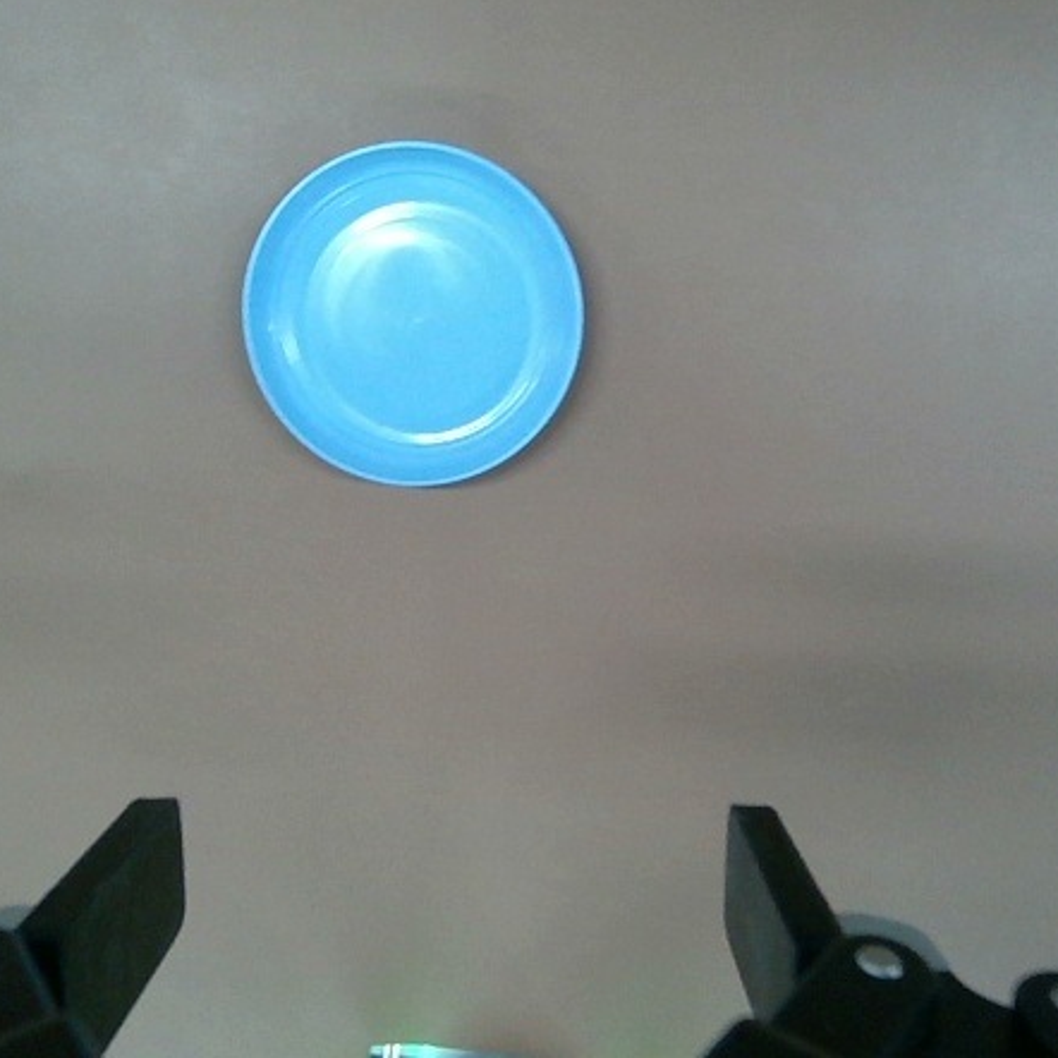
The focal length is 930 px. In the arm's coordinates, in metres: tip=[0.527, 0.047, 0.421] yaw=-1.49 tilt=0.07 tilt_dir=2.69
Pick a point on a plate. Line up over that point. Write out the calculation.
Plate: at (410, 286)
Spot straight below the gripper: (525, 463)
Offset right in the picture ≈ -0.068 m
Offset up in the picture ≈ 0.110 m
Picture right, in the arm's axes = (cos(yaw), sin(yaw)) = (cos(-1.49), sin(-1.49)) = (0.081, -0.997)
Picture up, in the arm's axes = (-sin(yaw), cos(yaw)) = (0.997, 0.081)
Move = offset right * picture right + offset up * picture up = -0.068 * (0.081, -0.997) + 0.110 * (0.997, 0.081) = (0.104, 0.077) m
Target = tip + move = (0.527, 0.047) + (0.104, 0.077) = (0.631, 0.124) m
Distance to move = sqrt(0.104^2 + 0.077^2) = 0.129 m
Lined up before the move (within 0.02 m)? 0.129 >= 0.02, so no
